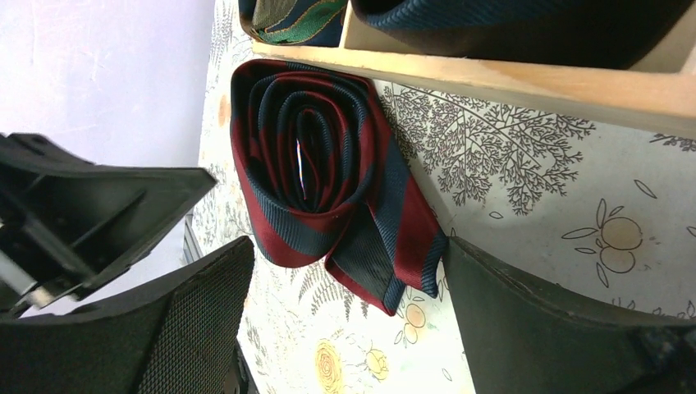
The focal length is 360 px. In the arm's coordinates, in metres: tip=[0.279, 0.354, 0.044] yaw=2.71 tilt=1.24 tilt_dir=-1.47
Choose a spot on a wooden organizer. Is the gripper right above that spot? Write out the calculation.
Wooden organizer: at (641, 98)
Going straight down, the gripper lands at: (386, 243)
Gap right in the picture ≈ 0.105 m
Gap up in the picture ≈ 0.028 m
Picture right, in the arm's axes = (cos(yaw), sin(yaw)) = (cos(2.71), sin(2.71)) = (-0.908, 0.418)
Picture up, in the arm's axes = (-sin(yaw), cos(yaw)) = (-0.418, -0.908)
Move = gap right × picture right + gap up × picture up = 0.105 × (-0.908, 0.418) + 0.028 × (-0.418, -0.908) = (-0.107, 0.018) m
Goal = tip + move = (0.279, 0.354) + (-0.107, 0.018) = (0.172, 0.372) m
Distance to move = √((-0.107)² + 0.018²) = 0.109 m
Lined up (within 0.02 m)? 0.109 ≥ 0.02, so no
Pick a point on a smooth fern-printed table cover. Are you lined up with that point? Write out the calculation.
Smooth fern-printed table cover: at (564, 190)
Going straight down, the gripper lands at: (386, 243)
Gap right in the picture ≈ 0.069 m
Gap up in the picture ≈ 0.018 m
Picture right, in the arm's axes = (cos(yaw), sin(yaw)) = (cos(2.71), sin(2.71)) = (-0.908, 0.418)
Picture up, in the arm's axes = (-sin(yaw), cos(yaw)) = (-0.418, -0.908)
Move = gap right × picture right + gap up × picture up = 0.069 × (-0.908, 0.418) + 0.018 × (-0.418, -0.908) = (-0.070, 0.012) m
Goal = tip + move = (0.279, 0.354) + (-0.070, 0.012) = (0.209, 0.366) m
Distance to move = √((-0.070)² + 0.012²) = 0.071 m
Lined up (within 0.02 m)? 0.071 ≥ 0.02, so no
